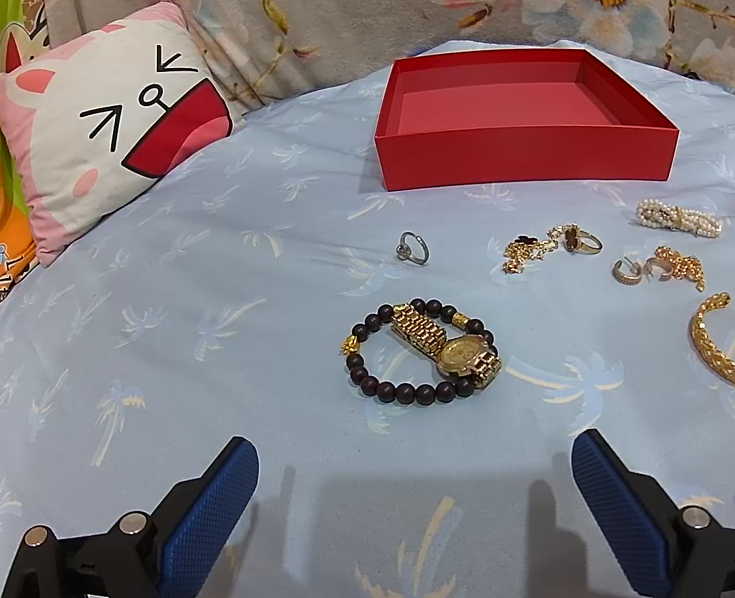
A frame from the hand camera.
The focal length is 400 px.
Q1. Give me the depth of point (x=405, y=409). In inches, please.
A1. 6.2 inches.

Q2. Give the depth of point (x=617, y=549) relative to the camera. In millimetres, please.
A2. 67 millimetres.

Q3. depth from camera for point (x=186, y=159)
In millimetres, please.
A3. 501 millimetres.

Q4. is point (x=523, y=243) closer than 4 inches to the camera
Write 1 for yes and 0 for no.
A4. 0

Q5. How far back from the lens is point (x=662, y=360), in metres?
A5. 0.142 metres.

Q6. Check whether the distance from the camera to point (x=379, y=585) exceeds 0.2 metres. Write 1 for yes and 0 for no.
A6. 0

